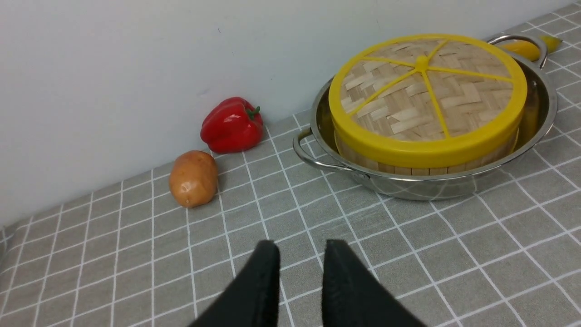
I need to know if the spot at pixel [377, 66] is closer than 0.2 m to the camera.
(a) Yes (b) No
Answer: b
Is distance camera to the spot at pixel [248, 60] smaller than 0.89 m?
(a) Yes (b) No
Answer: a
For the log: distance between the spot at pixel [31, 223] and the spot at pixel [377, 66]?
(a) 0.55 m (b) 0.88 m
Answer: a
distance camera the spot at pixel [485, 132]
(a) 0.42 m (b) 0.83 m (c) 0.11 m (d) 0.21 m
Answer: a
0.27 m — is the spot at pixel [215, 40] closer than that to the camera?
(a) No (b) Yes
Answer: a
Distance of the spot at pixel [31, 223] from the lens?
(a) 0.61 m (b) 0.28 m (c) 0.13 m
Answer: a
What distance separates the spot at pixel [263, 21] from the camera?
(a) 2.70 m (b) 0.56 m (c) 1.23 m (d) 0.26 m
Answer: b
